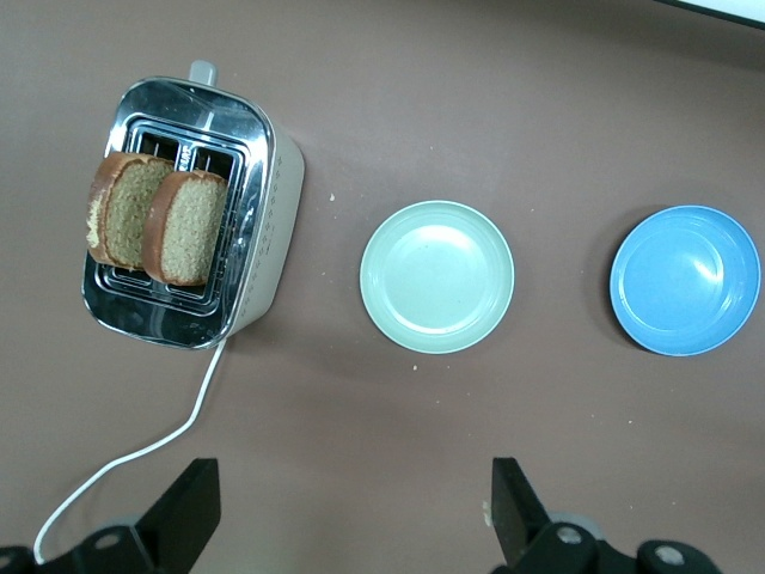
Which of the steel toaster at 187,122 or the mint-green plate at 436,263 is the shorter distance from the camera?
The steel toaster
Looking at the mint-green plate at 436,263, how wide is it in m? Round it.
0.20m
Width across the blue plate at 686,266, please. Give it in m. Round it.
0.19m
